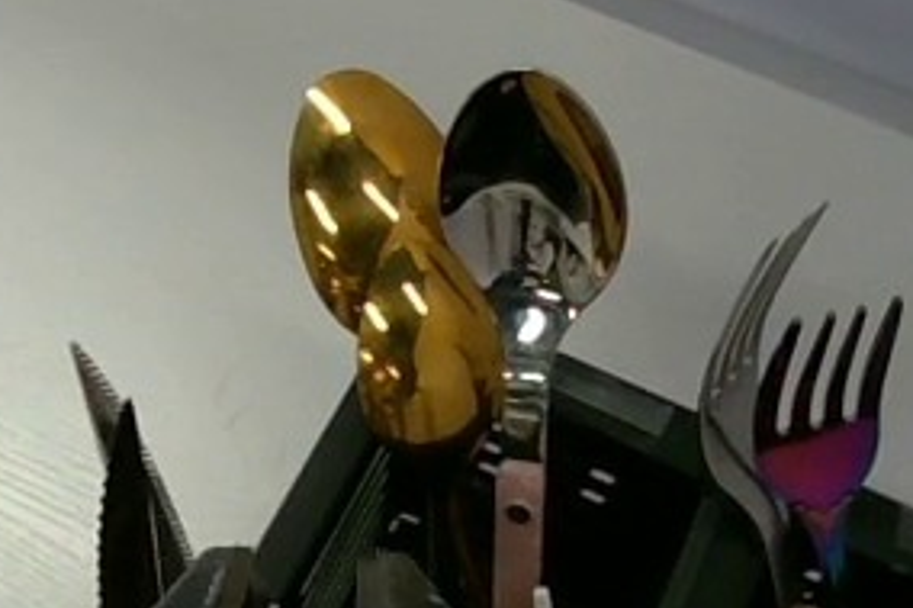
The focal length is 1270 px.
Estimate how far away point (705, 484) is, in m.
0.287
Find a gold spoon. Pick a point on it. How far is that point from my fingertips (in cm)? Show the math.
Where the fingertips would meet: at (301, 577), depth ≈ 14.9 cm
Gold spoon: at (364, 146), depth ≈ 29.2 cm
Forward = object depth - fingertip depth = 29.2 - 14.9 = 14.3 cm
Right of the fingertips ≈ 1.5 cm
Down from the fingertips ≈ -7.9 cm
Total distance = sqrt(forward^2 + right^2 + down^2) = sqrt(14.3^2 + 1.5^2 + (-7.9)^2) = 16.4 cm
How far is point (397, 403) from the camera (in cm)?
29.8
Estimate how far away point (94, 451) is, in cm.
44.0
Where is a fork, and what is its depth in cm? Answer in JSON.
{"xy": [731, 390], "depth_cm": 26.9}
